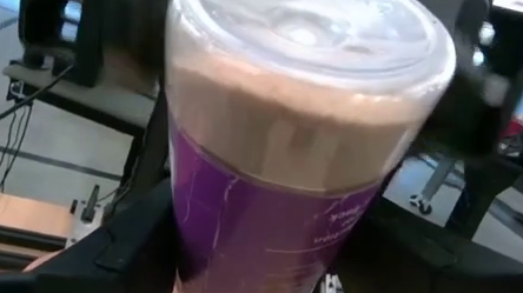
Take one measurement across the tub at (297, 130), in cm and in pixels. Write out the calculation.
Physical size ≈ 4.1 cm
Opposite edges: (170, 141), (411, 141)
Size in pixels = 411 − 170 = 241 px
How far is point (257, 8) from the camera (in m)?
0.07
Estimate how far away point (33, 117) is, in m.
2.84
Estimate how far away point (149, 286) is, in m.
0.07
